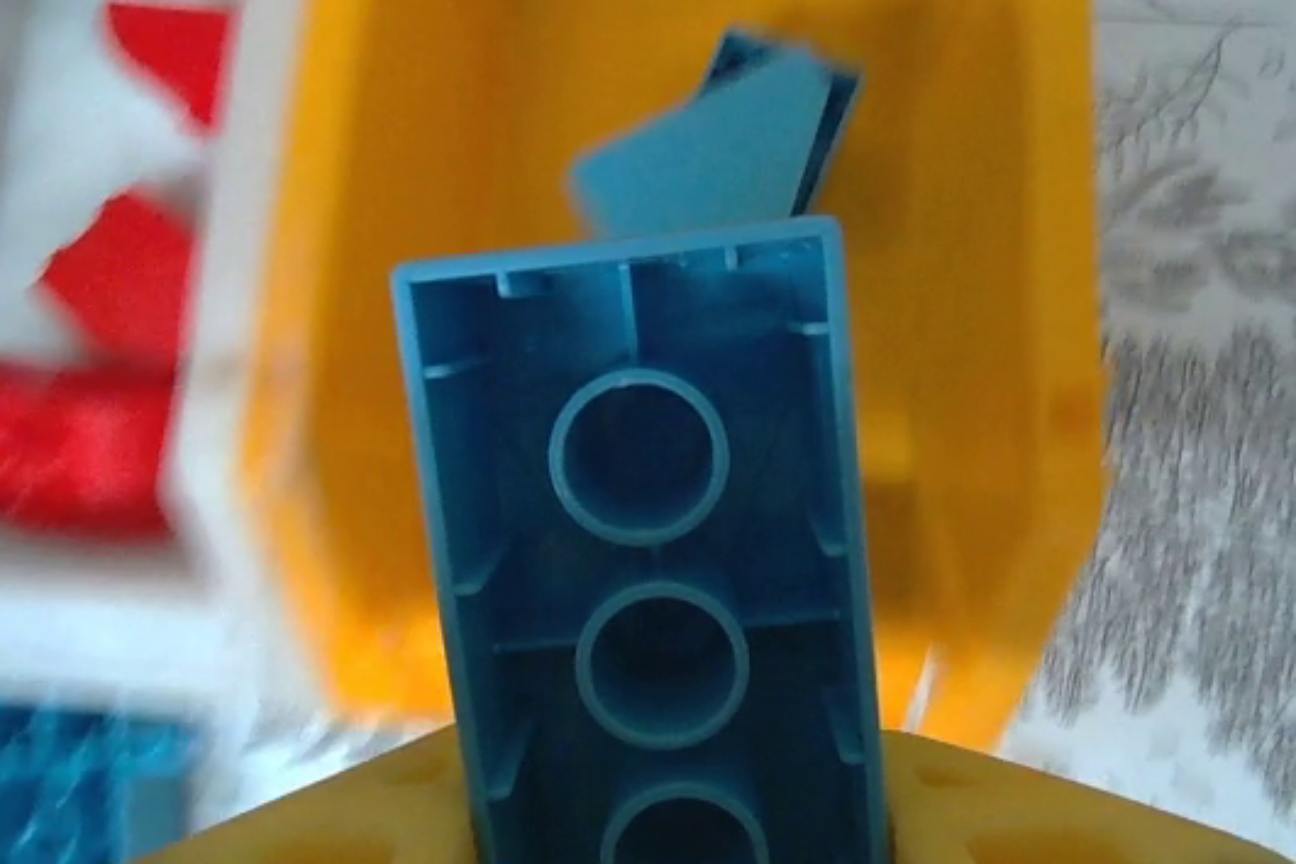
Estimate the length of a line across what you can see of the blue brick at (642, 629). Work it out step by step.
Real size ~ 3.1 cm
Opposite edges: (449, 652), (868, 603)
Size in pixels = sqrt((868 - 449)**2 + (652 - 603)**2) = 422 px
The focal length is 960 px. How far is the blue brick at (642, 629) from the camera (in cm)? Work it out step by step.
Distance from the camera = focal length * real size / size in pixels = 960 * 3.1 / 422 = 7.1 cm
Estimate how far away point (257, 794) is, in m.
0.203
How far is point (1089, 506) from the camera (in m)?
0.130
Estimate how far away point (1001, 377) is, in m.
0.148
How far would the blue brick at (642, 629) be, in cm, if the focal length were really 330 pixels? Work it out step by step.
Distance from the camera = focal length * real size / size in pixels = 330 * 3.1 / 422 = 2.4 cm
